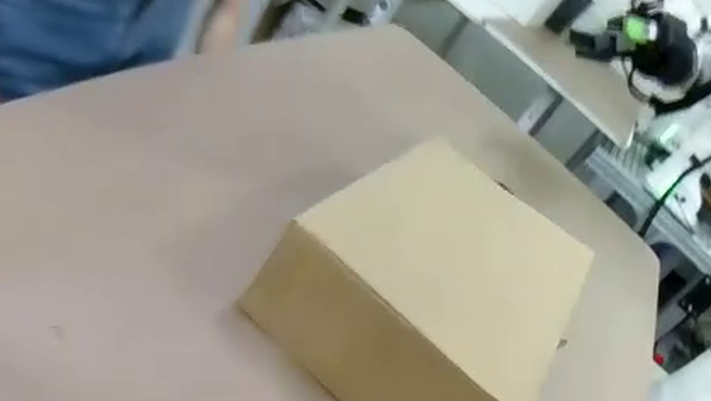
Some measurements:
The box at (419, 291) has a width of 17.9 cm.
